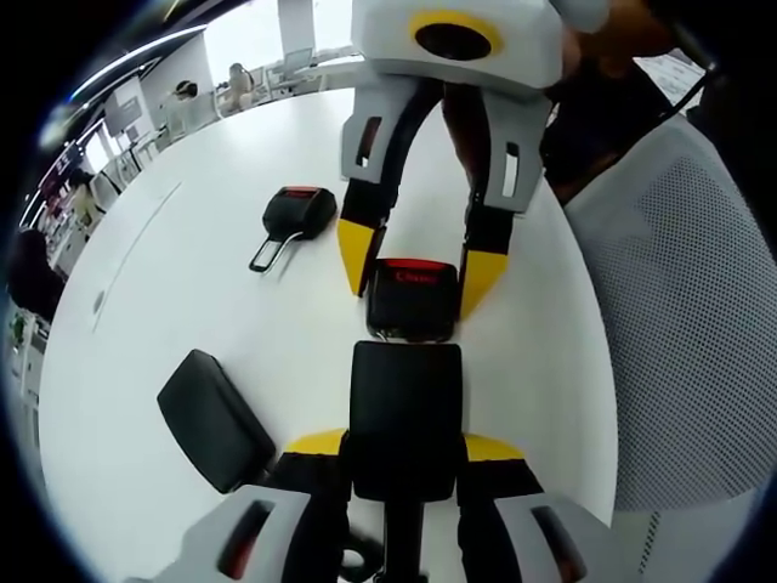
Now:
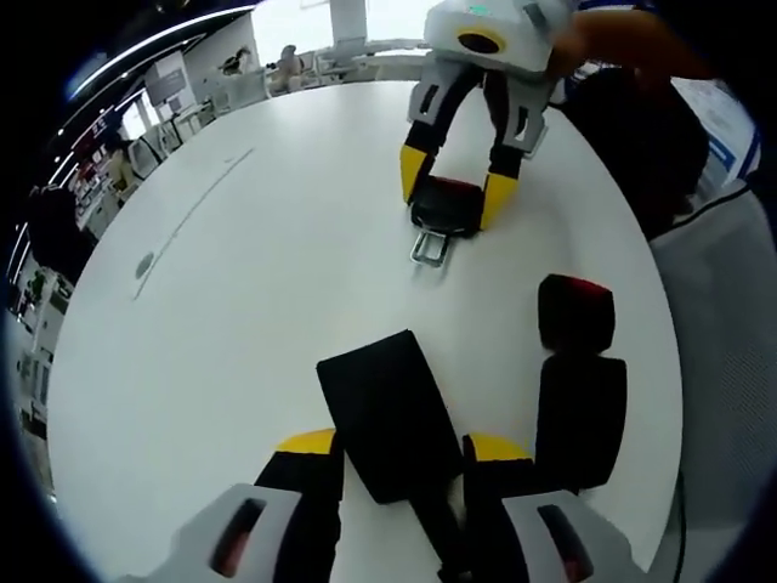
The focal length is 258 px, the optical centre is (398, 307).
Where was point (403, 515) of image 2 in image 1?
hidden
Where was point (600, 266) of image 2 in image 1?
hidden
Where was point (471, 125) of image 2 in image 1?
hidden
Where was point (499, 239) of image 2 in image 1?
hidden
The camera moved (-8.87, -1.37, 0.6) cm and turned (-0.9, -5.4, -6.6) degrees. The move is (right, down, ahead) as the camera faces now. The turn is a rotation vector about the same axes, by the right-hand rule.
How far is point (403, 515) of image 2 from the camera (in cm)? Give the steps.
Match in image 1: hidden, so can't triangulate
Depth by eye ≈ 11.0 cm
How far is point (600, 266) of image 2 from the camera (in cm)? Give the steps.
Match in image 1: hidden, so can't triangulate
Depth by eye ≈ 18.3 cm
